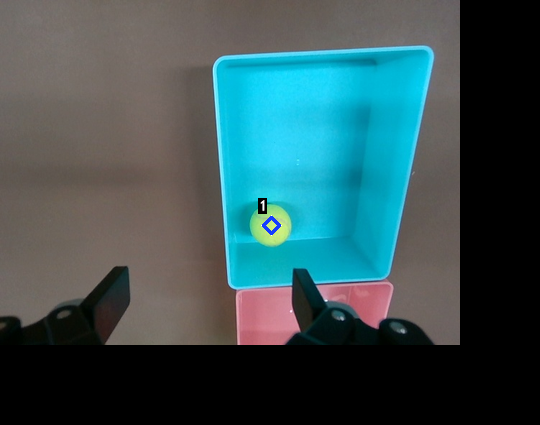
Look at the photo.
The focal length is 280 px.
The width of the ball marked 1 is 6.4cm.
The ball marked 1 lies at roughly 41.7cm from the camera.
